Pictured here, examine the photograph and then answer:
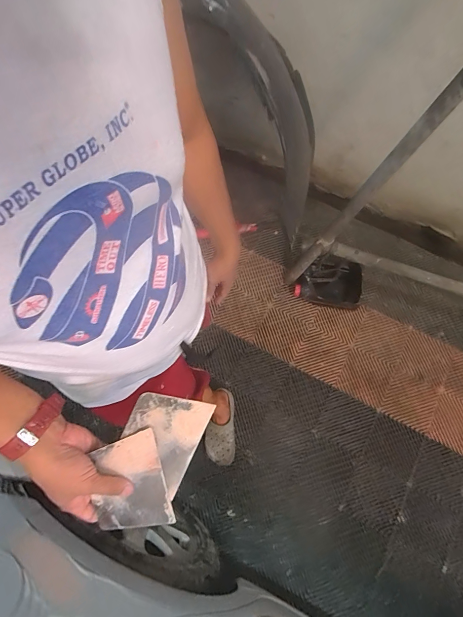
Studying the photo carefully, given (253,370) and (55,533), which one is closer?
(55,533)

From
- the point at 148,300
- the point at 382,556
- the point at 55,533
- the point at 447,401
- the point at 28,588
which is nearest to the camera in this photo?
the point at 148,300

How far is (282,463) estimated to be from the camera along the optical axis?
129.7 centimetres

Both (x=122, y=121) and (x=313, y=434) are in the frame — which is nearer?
(x=122, y=121)

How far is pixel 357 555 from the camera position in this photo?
1179 millimetres

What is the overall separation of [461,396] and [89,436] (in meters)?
1.47

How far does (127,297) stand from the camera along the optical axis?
330mm

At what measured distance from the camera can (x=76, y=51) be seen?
18.0cm

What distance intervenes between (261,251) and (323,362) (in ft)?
1.94

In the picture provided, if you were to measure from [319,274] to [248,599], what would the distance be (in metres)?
1.15

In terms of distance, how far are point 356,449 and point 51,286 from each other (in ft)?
4.46

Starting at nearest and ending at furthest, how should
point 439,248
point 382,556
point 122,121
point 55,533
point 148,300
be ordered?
point 122,121 → point 148,300 → point 55,533 → point 382,556 → point 439,248

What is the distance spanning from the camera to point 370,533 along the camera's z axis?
1.19 meters

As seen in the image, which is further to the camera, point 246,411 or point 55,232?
point 246,411

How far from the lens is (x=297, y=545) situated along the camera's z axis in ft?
3.92

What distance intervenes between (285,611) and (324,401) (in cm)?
69.4

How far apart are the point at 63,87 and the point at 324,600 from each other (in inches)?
60.82

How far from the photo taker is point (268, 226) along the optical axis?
1.55 metres

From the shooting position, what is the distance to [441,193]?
145.2cm

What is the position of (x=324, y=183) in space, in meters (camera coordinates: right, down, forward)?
(0.489, -0.654, 1.689)

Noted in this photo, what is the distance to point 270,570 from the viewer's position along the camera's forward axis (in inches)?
45.38

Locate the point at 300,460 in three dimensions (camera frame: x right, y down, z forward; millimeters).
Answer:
(278, 610, 1297)

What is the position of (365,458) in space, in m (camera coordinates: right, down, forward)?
(0.532, 0.594, 1.280)
